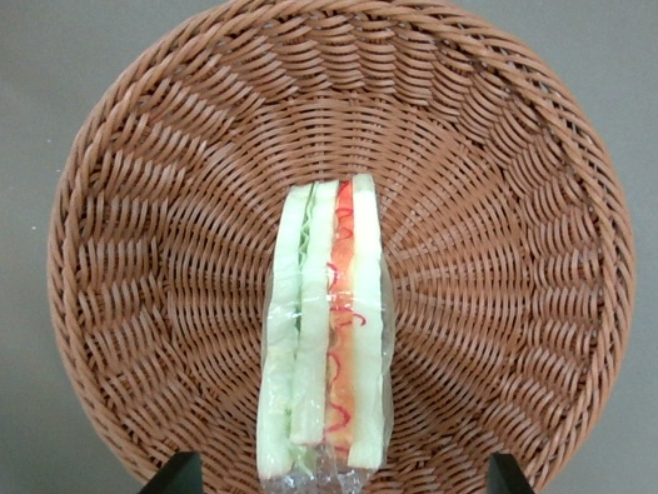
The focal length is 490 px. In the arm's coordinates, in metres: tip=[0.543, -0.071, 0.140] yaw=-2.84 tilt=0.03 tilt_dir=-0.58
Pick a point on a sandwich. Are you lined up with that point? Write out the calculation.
Sandwich: pixel (325, 337)
Where the gripper would land: (353, 439)
Error right in the picture ~ -0.012 m
Error up in the picture ~ 0.034 m
Picture right, in the arm's axes = (cos(yaw), sin(yaw)) = (cos(-2.84), sin(-2.84)) = (-0.955, -0.297)
Picture up, in the arm's axes = (-sin(yaw), cos(yaw)) = (0.297, -0.955)
Move = error right * picture right + error up * picture up = -0.012 * (-0.955, -0.297) + 0.034 * (0.297, -0.955) = (0.022, -0.029) m
Goal = tip + move = (0.543, -0.071) + (0.022, -0.029) = (0.565, -0.100) m
Length of the move = sqrt(0.022**2 + (-0.029)**2) = 0.036 m
Lined up (within 0.02 m)? 0.036 >= 0.02, so no
